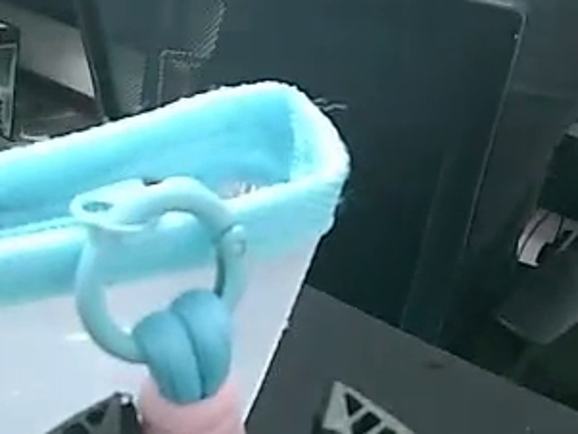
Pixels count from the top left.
[request] Please report the distance between the lens and the spot at pixel (375, 79). Roughly is fine.
[reply] About 26 in
[request] Which is the closer of the two, the spot at pixel (406, 239) or the spot at pixel (58, 185)?
[reply] The spot at pixel (58, 185)
[request] So how far away from us is the spot at pixel (429, 83) in this picture? Roughly is fine.
[reply] About 25 in
[request] depth of the spot at pixel (404, 377)
Roughly is fine.
[reply] About 17 in
